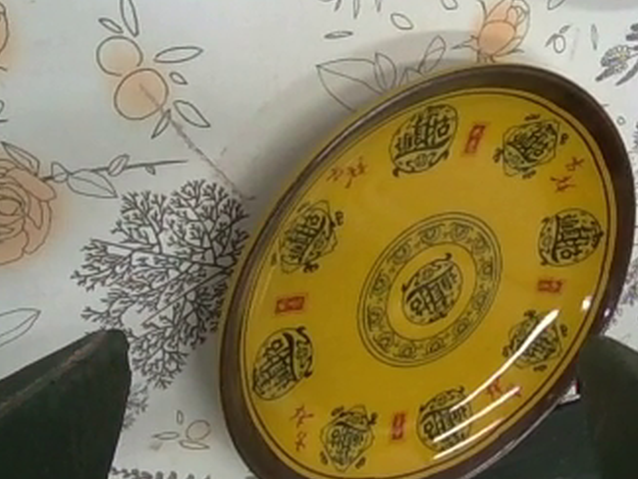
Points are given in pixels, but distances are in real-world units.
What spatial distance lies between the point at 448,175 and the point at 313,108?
0.163ft

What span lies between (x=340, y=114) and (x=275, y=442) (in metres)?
0.098

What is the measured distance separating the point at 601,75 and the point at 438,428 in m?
0.132

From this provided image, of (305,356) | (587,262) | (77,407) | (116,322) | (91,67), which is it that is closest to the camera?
(77,407)

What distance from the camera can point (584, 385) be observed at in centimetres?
14.5

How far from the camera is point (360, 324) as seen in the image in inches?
9.28

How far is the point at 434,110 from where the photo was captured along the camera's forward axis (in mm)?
209

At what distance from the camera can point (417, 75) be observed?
0.699ft

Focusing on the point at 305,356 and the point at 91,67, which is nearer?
the point at 91,67

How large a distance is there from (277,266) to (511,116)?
0.082 meters

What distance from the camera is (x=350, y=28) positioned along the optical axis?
19.8cm

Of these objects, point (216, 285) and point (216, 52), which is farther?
point (216, 285)

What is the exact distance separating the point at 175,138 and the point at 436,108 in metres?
0.070

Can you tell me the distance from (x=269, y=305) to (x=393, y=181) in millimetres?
49

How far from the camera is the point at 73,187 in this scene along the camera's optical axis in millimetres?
181

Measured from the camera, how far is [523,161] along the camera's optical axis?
23.9 centimetres

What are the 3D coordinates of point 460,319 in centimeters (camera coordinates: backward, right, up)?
(-25.6, 4.8, -2.7)

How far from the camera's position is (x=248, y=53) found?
0.188m

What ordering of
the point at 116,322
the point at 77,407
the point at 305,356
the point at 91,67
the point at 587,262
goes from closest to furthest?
the point at 77,407
the point at 91,67
the point at 116,322
the point at 305,356
the point at 587,262

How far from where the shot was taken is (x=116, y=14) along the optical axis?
17.0 cm

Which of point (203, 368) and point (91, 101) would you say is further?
point (203, 368)

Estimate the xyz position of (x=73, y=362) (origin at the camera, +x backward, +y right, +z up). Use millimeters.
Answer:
(-126, -40, -20)

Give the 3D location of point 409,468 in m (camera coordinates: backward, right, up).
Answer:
(-0.263, 0.031, -0.079)
